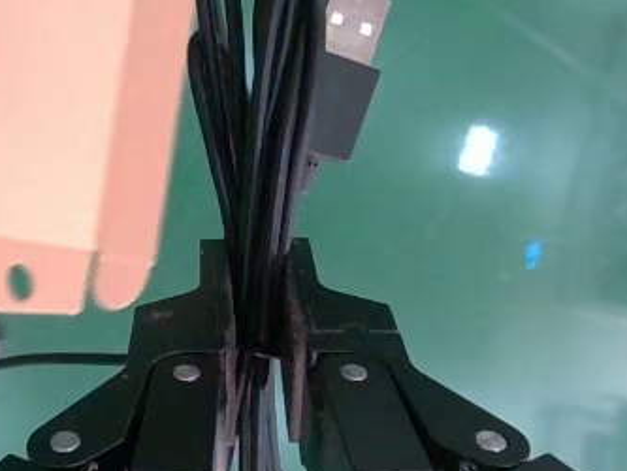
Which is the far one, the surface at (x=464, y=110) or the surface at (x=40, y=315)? That's the surface at (x=464, y=110).
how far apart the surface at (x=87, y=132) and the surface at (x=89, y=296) That's roughly 11.7 centimetres.
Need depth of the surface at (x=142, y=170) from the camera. Approximately 60.0 centimetres.
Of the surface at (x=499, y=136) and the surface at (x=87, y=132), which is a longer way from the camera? It would be the surface at (x=499, y=136).
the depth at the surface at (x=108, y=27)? The depth is 56.9 centimetres.
